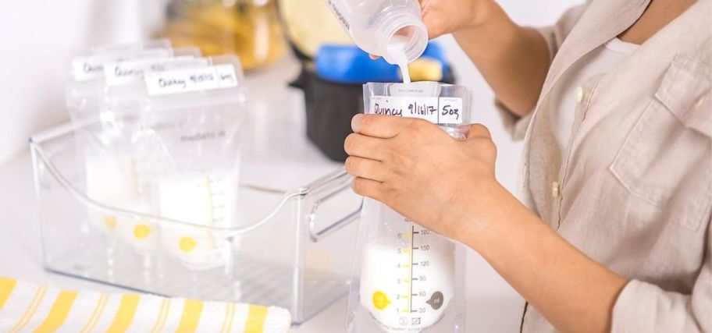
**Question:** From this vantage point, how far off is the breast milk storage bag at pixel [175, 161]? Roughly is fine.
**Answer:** ~122 centimetres

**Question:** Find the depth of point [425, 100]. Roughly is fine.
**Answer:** ~99 centimetres

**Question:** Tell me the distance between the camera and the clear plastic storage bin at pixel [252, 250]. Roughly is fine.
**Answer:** ~121 centimetres

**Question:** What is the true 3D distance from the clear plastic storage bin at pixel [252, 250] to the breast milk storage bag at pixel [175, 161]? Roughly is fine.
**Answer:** ~11 centimetres

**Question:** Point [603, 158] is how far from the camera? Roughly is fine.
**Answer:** ~100 centimetres

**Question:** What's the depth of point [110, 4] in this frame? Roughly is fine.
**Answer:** ~166 centimetres

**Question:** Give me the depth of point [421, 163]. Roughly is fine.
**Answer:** ~97 centimetres

